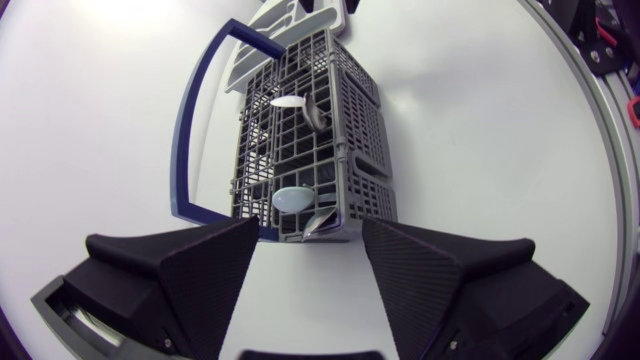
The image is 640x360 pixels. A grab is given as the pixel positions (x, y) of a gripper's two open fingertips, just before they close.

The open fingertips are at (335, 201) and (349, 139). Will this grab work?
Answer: No

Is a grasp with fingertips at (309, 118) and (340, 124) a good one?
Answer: Yes

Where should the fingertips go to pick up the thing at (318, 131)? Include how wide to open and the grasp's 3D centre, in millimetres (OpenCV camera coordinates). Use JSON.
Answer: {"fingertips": [[308, 137], [338, 103]], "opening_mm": 35, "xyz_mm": [10, -32, 172]}

